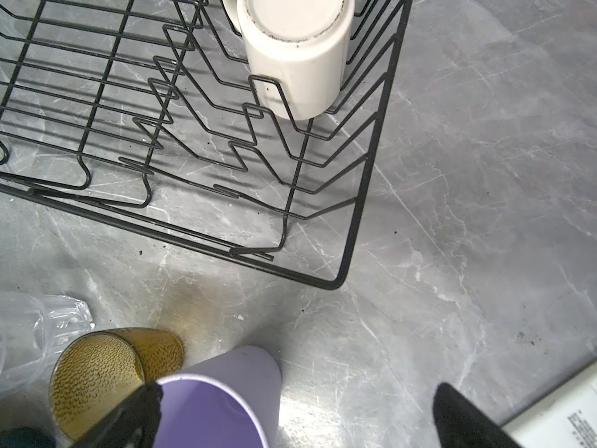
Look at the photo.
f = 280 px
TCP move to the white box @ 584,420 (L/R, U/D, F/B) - right 23 cm, down 13 cm, forward 7 cm
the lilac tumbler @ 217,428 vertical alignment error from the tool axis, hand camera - down 14 cm
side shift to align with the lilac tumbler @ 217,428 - left 6 cm
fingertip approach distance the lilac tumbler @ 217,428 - 7 cm
